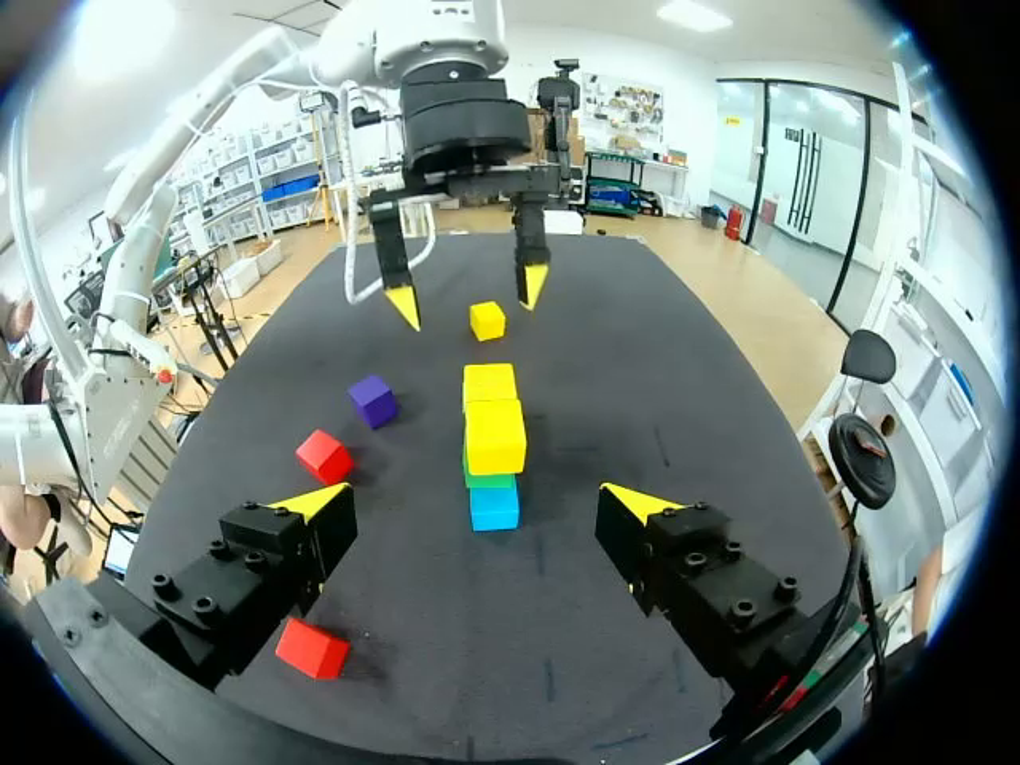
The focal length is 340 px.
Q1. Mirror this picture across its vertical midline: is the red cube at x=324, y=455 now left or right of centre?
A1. right

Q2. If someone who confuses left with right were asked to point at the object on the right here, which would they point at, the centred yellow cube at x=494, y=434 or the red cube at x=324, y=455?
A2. the red cube

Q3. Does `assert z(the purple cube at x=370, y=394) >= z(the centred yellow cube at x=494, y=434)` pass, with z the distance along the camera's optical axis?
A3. yes

